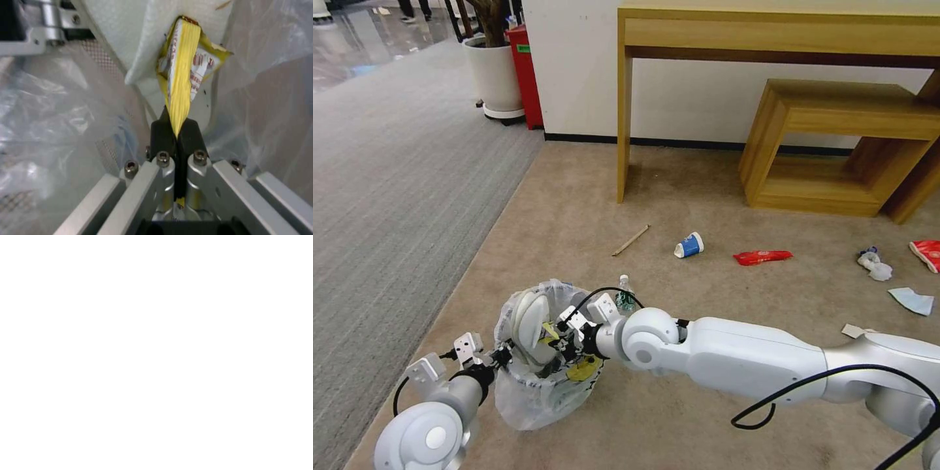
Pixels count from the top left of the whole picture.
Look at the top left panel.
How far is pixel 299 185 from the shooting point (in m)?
0.326

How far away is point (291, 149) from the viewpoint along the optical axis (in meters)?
0.348

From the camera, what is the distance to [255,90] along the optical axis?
0.402 m

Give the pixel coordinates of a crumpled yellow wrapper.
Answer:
[182, 81]

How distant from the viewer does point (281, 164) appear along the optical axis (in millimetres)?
345

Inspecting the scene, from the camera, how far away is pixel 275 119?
0.373 meters

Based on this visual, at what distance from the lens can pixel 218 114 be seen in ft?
1.363

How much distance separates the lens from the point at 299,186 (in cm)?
32.6

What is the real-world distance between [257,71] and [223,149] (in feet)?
0.585

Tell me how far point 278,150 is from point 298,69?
166 millimetres

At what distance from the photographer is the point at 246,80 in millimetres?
412

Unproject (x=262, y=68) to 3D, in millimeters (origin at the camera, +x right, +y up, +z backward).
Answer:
(272, 95, -411)

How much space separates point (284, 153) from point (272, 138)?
31mm

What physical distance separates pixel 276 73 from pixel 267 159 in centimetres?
17.0

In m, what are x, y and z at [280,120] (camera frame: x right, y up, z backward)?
(0.289, -0.004, -0.369)
